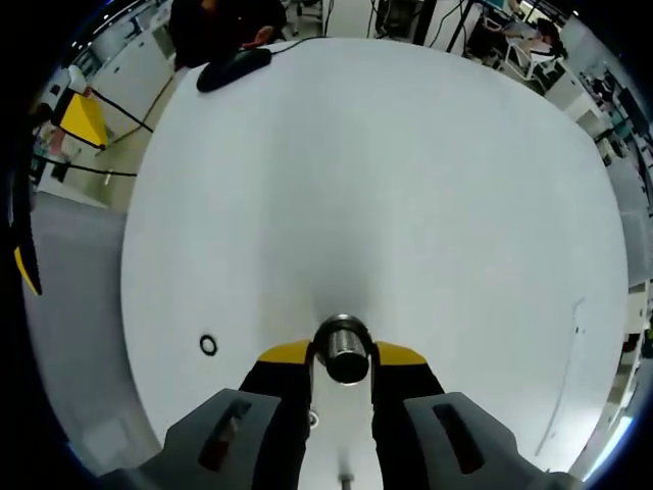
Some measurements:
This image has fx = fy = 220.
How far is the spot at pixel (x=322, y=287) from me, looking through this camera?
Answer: 15.3 cm
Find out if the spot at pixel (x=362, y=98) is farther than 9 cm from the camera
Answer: Yes
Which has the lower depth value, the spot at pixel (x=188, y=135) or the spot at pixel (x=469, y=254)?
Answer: The spot at pixel (x=469, y=254)
